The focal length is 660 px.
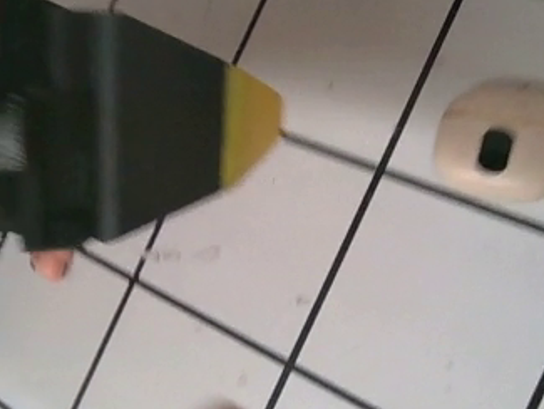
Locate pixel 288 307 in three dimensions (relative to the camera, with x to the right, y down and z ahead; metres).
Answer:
(0.008, 0.049, 0.313)

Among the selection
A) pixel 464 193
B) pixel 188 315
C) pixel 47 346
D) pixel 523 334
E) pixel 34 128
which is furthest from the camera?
pixel 47 346

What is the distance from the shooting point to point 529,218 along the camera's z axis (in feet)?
0.929

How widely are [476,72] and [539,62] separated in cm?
2.6

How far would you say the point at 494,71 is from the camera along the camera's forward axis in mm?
305

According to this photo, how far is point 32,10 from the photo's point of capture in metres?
0.164

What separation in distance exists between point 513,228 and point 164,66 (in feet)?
0.586

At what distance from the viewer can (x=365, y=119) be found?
1.059 ft

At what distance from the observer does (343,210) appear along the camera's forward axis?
315mm

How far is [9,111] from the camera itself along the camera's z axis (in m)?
0.157

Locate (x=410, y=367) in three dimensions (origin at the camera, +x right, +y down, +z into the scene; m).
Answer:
(0.060, 0.071, 0.285)

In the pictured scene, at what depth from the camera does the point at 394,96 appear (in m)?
0.320

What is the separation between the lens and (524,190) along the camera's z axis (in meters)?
0.268

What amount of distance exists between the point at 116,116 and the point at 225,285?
0.175 metres

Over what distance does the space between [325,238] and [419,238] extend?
0.143ft

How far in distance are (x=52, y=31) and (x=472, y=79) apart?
0.668 feet

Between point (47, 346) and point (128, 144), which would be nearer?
point (128, 144)

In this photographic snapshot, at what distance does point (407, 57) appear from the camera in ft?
1.058

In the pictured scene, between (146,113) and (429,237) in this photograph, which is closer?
(146,113)

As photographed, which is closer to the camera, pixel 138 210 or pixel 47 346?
pixel 138 210

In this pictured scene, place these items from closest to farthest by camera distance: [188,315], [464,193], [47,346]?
[464,193] → [188,315] → [47,346]

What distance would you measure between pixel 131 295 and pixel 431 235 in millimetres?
158

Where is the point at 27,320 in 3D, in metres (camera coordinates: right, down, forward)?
(-0.141, 0.067, 0.370)
